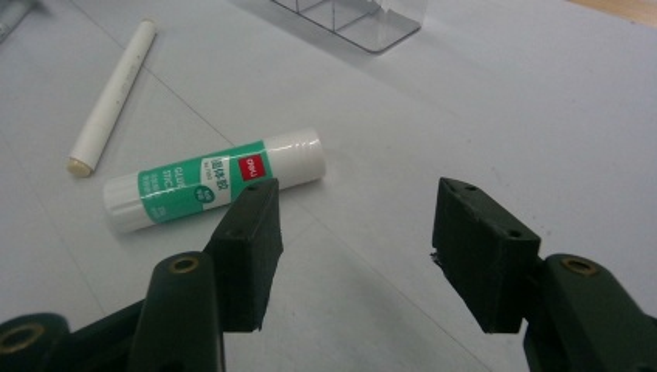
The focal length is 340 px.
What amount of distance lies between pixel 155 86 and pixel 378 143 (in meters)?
0.154

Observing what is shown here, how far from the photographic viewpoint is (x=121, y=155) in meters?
0.188

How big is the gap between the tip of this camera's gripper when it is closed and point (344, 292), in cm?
4.7

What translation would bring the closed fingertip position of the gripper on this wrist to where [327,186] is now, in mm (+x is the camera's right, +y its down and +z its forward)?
(-9, -6, 60)

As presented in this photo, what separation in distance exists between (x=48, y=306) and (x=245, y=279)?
124 millimetres

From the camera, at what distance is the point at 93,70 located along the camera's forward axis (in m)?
0.238

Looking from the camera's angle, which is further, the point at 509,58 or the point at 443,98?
the point at 509,58

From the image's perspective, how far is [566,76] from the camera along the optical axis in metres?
0.224

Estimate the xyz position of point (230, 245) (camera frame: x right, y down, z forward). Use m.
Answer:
(-0.020, 0.012, 0.069)

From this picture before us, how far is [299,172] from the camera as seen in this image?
0.518 ft

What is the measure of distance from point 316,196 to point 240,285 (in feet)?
0.328

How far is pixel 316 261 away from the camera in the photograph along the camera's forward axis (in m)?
0.148

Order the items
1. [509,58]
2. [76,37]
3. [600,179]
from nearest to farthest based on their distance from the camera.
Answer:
[600,179], [509,58], [76,37]

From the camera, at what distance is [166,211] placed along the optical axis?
0.148m

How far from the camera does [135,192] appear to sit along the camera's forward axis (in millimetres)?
145

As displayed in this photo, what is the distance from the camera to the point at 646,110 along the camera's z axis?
8.02 inches

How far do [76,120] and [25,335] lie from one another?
0.653 feet

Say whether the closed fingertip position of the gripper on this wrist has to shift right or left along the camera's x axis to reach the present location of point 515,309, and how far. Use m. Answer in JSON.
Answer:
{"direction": "right", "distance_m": 0.032}

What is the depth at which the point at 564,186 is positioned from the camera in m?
0.171

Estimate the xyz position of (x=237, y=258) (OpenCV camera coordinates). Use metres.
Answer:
(-0.019, 0.015, 0.070)

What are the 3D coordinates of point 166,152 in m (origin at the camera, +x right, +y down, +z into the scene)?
(-0.091, -0.018, 0.189)

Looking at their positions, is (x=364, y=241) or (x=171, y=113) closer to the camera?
(x=364, y=241)

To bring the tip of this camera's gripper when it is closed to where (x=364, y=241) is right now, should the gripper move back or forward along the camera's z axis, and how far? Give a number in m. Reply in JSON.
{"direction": "forward", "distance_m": 0.042}

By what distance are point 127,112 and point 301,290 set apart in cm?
16.1

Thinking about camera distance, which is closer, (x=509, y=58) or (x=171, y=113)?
(x=171, y=113)

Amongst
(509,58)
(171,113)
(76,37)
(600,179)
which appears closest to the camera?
(600,179)
